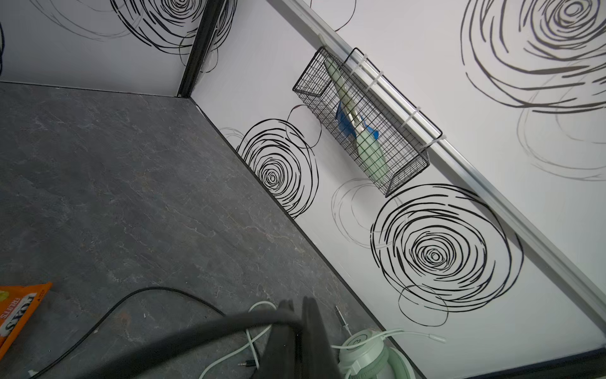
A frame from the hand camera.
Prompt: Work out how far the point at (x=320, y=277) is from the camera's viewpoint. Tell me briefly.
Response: Roughly 23.1 inches from the viewpoint.

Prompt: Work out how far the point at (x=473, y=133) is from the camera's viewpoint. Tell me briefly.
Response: Roughly 17.4 inches from the viewpoint.

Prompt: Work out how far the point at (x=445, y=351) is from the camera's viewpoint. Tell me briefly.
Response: Roughly 22.9 inches from the viewpoint.

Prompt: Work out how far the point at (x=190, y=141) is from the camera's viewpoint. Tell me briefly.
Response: Roughly 23.8 inches from the viewpoint.

